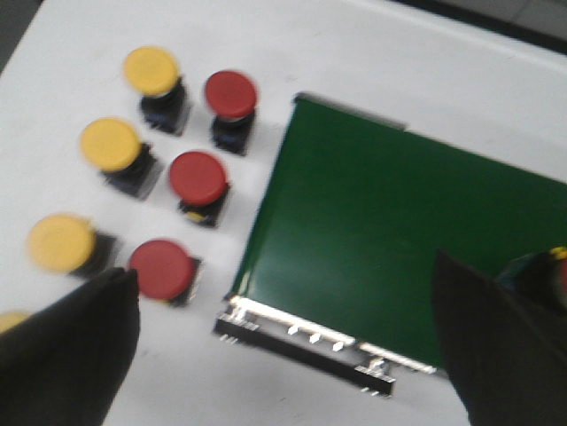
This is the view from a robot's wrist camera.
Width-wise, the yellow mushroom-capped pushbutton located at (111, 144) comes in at 0.039 m.
